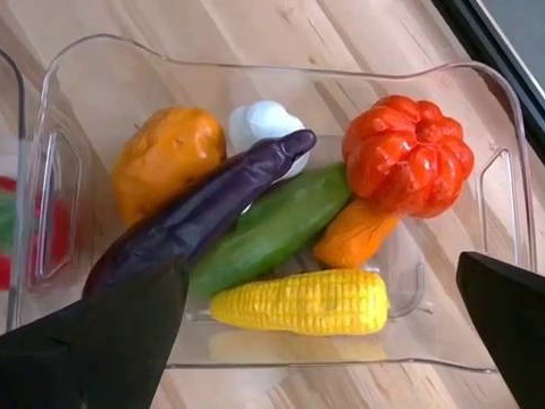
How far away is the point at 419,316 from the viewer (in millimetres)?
286

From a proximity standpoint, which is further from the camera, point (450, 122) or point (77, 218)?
point (77, 218)

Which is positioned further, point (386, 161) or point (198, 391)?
point (198, 391)

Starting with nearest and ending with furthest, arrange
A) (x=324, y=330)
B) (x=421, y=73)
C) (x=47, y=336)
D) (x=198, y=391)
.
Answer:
(x=47, y=336), (x=324, y=330), (x=198, y=391), (x=421, y=73)

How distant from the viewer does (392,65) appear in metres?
0.317

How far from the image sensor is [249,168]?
0.214 meters

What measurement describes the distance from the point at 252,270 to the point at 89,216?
13.2 centimetres

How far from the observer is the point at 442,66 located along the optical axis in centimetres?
32.0

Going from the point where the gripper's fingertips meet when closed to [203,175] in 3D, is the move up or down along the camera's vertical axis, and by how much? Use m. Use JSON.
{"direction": "up", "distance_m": 0.036}

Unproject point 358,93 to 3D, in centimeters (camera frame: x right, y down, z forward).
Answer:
(7.3, -9.4, 31.1)

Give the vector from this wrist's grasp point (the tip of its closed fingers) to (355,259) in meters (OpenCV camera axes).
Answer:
(0.043, 0.020, 0.152)

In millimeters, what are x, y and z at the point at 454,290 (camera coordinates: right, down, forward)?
(148, 70, 290)

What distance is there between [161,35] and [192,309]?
22.1 centimetres

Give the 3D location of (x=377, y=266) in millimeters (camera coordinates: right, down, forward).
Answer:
(84, 49, 290)

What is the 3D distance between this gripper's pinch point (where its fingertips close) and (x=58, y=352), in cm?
7.1

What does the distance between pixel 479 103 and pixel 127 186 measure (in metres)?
0.296

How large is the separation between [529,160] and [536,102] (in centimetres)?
5.1

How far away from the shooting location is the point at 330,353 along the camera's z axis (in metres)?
0.278

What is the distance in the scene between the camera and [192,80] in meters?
0.303

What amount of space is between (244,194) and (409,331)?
176 mm

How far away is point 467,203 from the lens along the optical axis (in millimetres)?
302

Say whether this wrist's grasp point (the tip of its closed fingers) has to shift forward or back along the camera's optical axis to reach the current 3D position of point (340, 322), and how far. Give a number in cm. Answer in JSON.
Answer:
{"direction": "forward", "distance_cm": 11.4}

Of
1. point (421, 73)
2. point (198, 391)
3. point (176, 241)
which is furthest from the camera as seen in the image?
point (421, 73)

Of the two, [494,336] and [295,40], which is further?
[295,40]

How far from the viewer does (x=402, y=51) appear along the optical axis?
1.049 feet

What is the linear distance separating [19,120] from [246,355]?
0.799 ft

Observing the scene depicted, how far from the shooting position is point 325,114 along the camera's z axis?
0.307m
